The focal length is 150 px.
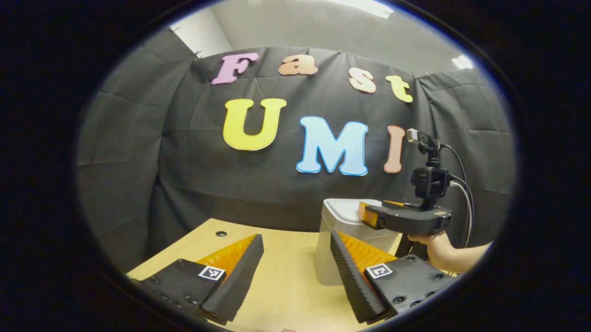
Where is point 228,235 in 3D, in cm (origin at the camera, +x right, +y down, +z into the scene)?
(-33.6, 38.4, 64.4)

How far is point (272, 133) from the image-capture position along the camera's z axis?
74.7cm

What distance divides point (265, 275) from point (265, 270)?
0.028 meters

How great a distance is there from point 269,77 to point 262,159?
59.8cm

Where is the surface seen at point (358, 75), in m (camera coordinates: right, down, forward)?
(0.456, -0.751, 0.751)

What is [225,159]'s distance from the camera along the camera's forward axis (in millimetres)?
748

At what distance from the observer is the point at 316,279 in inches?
14.96

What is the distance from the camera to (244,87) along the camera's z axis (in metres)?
0.744

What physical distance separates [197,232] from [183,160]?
50.3 centimetres

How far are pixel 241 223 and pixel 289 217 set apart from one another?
0.296 meters

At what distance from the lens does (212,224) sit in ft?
2.402

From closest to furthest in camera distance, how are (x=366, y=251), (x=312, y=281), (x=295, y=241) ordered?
(x=366, y=251) < (x=312, y=281) < (x=295, y=241)

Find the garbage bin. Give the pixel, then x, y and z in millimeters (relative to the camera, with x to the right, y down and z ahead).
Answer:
[325,257], at (96, 300, 367)

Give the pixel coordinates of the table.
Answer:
(277, 276)

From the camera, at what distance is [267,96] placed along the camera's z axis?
2.459 feet

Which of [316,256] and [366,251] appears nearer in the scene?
[366,251]

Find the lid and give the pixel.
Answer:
(344,207)

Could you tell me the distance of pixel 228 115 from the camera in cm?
73.2

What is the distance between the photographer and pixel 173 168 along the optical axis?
0.747 meters
